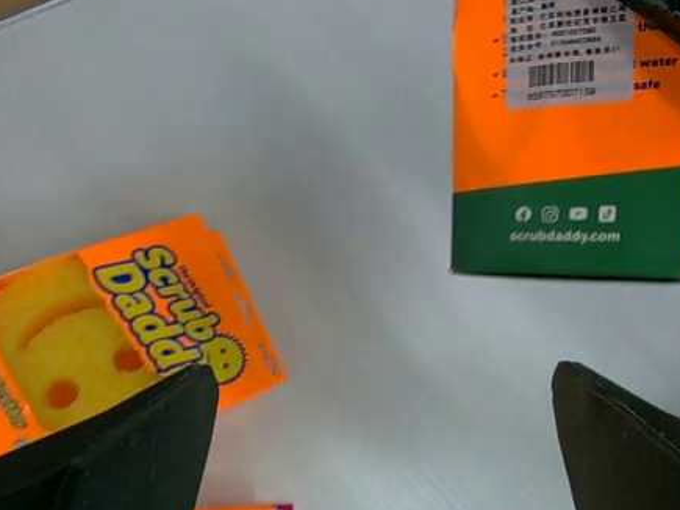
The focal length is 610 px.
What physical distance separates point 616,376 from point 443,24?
12.13 inches

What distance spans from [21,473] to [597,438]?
0.319ft

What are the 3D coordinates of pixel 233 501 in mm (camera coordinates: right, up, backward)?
(-60, -138, -336)

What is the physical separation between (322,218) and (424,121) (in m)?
0.118

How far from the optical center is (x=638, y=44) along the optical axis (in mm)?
159

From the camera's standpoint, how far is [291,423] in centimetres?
36.0

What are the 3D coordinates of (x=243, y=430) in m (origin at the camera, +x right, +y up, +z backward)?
(-0.056, -0.102, -0.350)

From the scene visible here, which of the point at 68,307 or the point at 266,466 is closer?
the point at 68,307

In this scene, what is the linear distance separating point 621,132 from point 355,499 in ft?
0.900

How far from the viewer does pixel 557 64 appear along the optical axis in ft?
0.554

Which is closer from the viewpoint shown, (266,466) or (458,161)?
(458,161)

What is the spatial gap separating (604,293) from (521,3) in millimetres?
347

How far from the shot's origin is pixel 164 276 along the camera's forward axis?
1.058ft

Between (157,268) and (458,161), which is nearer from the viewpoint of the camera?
(458,161)

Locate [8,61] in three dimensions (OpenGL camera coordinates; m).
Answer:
(-0.193, 0.112, -0.376)

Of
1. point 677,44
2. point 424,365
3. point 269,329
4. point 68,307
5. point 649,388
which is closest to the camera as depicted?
point 677,44

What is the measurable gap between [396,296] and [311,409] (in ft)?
0.311

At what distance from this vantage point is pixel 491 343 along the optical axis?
421mm

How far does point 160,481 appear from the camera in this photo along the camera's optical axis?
0.374ft

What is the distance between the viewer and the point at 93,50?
39.4 cm

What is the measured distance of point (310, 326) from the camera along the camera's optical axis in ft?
1.256

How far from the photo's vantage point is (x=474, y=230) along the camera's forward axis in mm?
179

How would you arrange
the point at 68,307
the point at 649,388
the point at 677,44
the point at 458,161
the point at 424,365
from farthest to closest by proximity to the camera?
the point at 649,388 > the point at 424,365 > the point at 68,307 > the point at 458,161 > the point at 677,44
